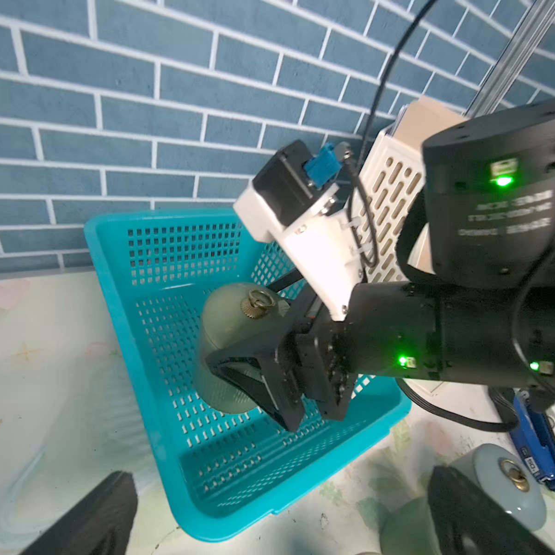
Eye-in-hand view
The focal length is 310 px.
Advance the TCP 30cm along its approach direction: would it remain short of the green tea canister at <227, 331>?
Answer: no
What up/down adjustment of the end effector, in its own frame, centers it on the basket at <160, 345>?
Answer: Shift 14.8cm down.
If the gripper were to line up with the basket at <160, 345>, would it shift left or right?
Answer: Easy: left.
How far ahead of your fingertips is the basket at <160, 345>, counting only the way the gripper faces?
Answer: It's 27.0cm.
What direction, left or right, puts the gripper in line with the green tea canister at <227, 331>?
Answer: Going by the photo, left.
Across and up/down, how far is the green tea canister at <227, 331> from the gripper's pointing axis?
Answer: You'd move 4.1cm left and 3.9cm down.
